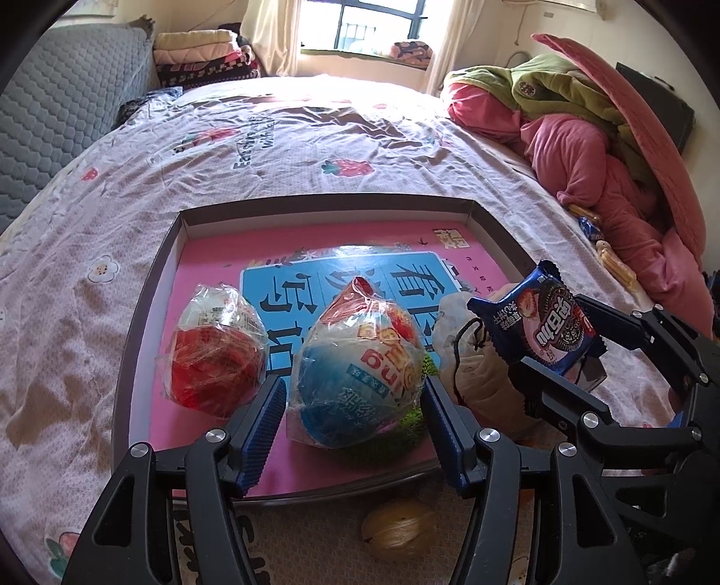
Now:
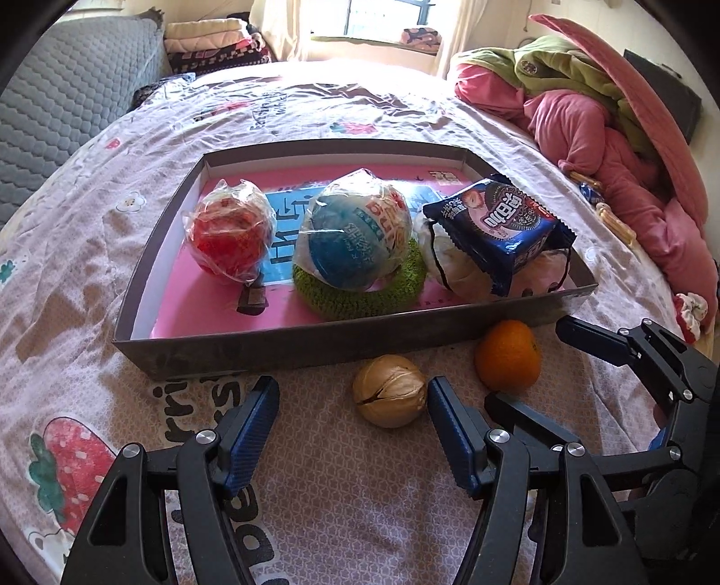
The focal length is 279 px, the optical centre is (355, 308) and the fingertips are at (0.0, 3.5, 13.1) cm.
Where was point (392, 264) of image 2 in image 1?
[403, 411]
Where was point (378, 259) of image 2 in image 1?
[385, 415]
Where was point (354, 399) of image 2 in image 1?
[363, 537]
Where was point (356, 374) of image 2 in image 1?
[363, 517]
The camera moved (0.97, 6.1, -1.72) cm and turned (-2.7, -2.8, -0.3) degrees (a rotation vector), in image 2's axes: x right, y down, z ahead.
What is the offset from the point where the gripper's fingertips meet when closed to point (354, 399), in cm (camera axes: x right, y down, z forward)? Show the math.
In image 1: (363, 537)
Lens distortion: too large to triangulate
Estimated depth ≈ 11.2 cm
Right of the camera ≈ -0.1 cm
Down from the camera ≈ 3.8 cm
Offset = (right, down, depth) - fingertips = (-0.1, 3.8, 11.2) - (0.0, 3.5, 13.1) = (-0.1, 0.3, -1.9) cm
Between the fingers? yes
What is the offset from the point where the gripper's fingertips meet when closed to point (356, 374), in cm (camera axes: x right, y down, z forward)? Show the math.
In image 1: (363, 517)
Lens distortion: too large to triangulate
Estimated depth ≈ 13.2 cm
Right of the camera = (x - centre x) * depth / focal length = (356 - 355) * 13.2 / 279 = 0.0 cm
Down from the camera = (y - centre y) * depth / focal length = (374 - 308) * 13.2 / 279 = 3.1 cm
Offset = (right, down, depth) - fingertips = (0.0, 3.1, 13.2) - (0.0, 3.5, 13.1) = (0.0, -0.4, 0.1) cm
Between the fingers? yes
